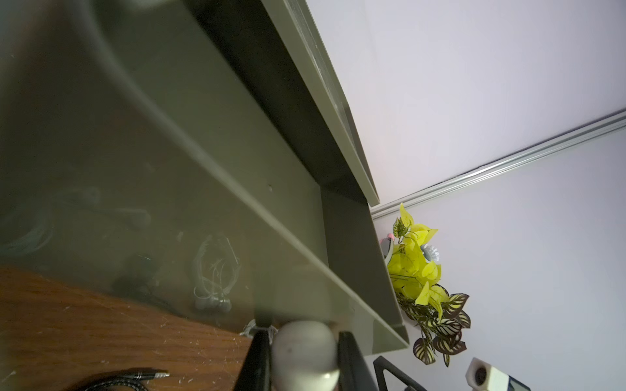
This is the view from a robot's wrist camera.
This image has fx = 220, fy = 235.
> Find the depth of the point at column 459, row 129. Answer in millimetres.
545 millimetres
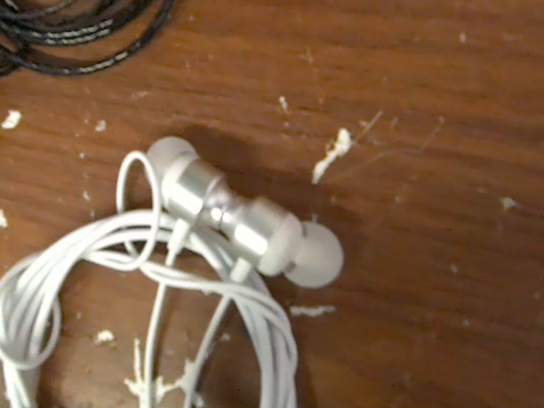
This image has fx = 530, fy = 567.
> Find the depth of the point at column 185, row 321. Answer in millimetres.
124 millimetres
